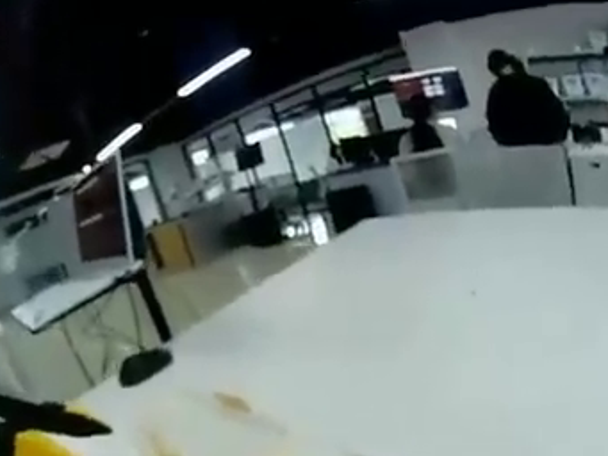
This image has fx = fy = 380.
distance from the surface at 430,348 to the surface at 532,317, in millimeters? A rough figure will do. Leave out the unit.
160
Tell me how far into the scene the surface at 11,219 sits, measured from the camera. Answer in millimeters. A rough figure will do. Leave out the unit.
4131
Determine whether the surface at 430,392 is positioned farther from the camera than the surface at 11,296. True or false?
false
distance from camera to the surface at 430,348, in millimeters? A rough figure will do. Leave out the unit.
441
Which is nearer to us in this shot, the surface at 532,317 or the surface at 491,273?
surface at 532,317
